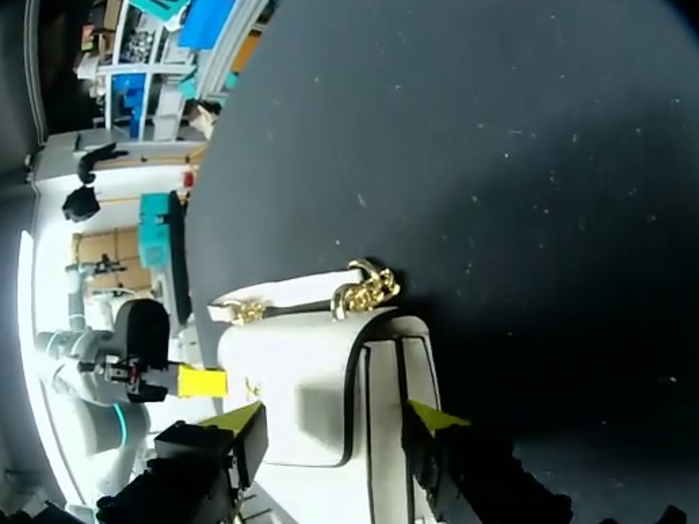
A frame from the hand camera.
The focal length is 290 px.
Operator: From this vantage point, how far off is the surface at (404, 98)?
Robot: 5.0 inches.
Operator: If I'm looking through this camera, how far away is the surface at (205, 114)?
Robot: 86.0 inches.
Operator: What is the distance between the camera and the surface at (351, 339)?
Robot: 4.2 inches.
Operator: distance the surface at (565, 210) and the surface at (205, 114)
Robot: 113.4 inches.
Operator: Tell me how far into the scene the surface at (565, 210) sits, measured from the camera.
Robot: 3.0 inches.
